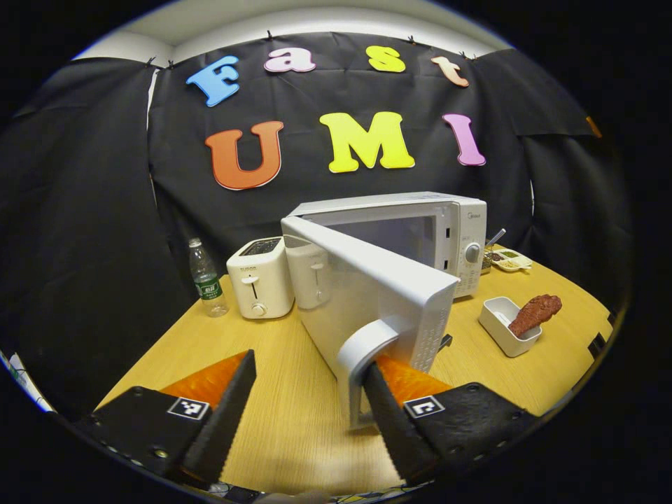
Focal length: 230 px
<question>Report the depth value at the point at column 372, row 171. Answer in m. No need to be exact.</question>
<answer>The depth is 0.79m.</answer>
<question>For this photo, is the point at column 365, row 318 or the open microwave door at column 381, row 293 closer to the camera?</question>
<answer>The nearer one is the open microwave door at column 381, row 293.</answer>
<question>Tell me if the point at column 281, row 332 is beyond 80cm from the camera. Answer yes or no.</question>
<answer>No.</answer>
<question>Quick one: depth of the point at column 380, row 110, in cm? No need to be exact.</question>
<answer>Maybe 73cm.</answer>
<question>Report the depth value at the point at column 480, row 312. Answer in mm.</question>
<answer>Depth: 393mm.</answer>
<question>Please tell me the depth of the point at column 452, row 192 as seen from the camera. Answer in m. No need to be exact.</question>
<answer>About 0.82m.</answer>
